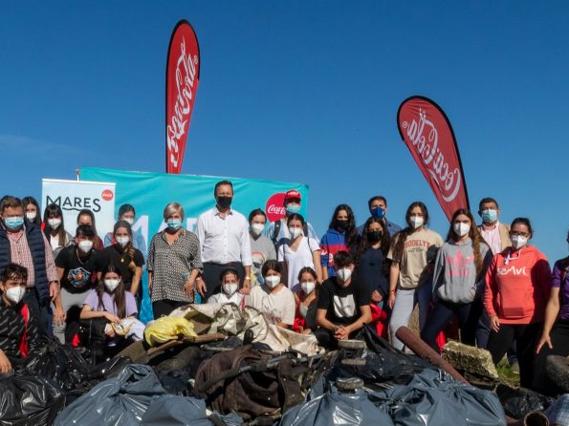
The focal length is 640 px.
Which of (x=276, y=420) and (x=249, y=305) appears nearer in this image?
(x=276, y=420)

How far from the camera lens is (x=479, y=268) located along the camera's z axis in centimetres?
619

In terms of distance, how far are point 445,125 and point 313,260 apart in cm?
433

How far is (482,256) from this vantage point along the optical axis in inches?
247

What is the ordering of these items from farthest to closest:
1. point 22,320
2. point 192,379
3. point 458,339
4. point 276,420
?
point 458,339 > point 22,320 > point 192,379 > point 276,420

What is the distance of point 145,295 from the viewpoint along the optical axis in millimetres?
9107

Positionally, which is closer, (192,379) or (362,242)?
(192,379)

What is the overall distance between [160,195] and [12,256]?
146 inches

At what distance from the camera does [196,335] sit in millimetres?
5243

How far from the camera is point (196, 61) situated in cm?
1079

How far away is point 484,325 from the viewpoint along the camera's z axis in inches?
241

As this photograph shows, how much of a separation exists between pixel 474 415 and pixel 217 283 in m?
3.66

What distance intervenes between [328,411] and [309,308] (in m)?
3.58

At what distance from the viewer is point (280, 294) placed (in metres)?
6.62

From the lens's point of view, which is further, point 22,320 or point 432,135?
point 432,135

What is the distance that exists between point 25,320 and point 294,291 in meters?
3.08

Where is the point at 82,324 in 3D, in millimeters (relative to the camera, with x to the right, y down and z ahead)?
(-1997, 1104, 6161)

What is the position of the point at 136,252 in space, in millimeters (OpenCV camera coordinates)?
(-1612, 432, 6850)

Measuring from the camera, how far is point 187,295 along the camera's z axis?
648cm

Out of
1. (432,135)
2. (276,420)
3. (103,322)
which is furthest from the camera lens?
(432,135)

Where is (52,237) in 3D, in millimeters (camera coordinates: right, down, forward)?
(-2696, 282, 7227)

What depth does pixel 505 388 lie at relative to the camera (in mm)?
4660

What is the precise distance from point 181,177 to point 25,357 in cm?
458
